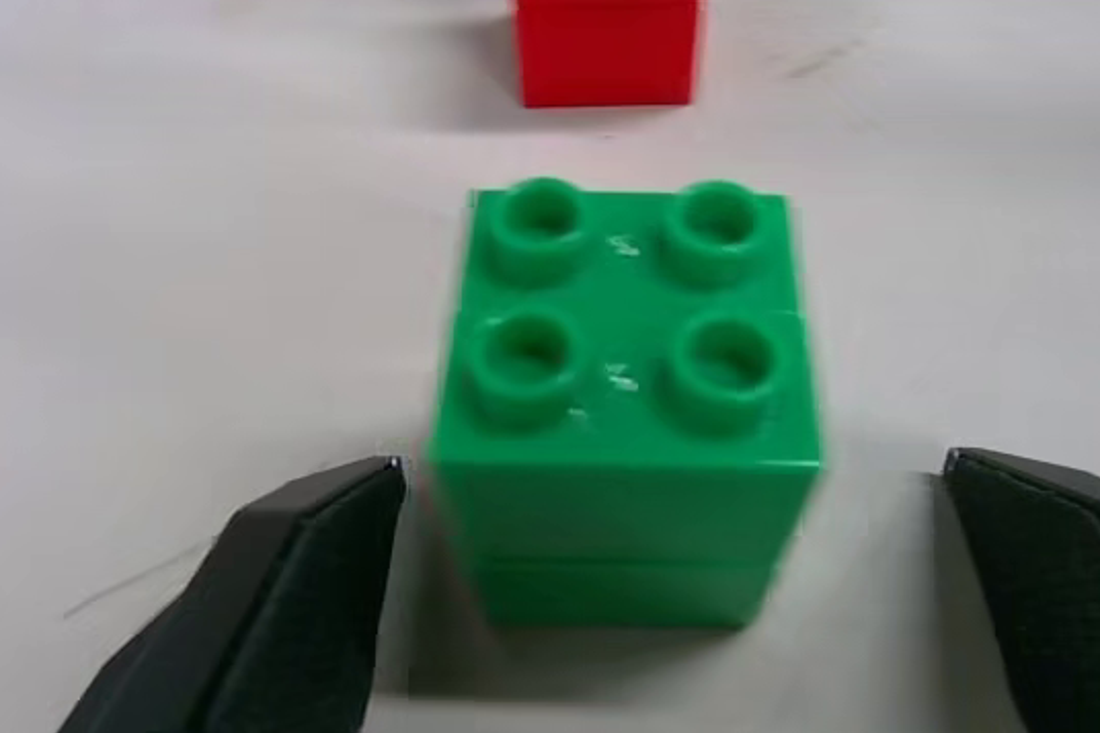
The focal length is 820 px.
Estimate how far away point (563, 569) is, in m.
0.076
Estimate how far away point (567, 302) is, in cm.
7.4
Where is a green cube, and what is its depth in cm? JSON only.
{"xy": [624, 397], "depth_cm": 6.7}
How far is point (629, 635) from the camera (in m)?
0.088
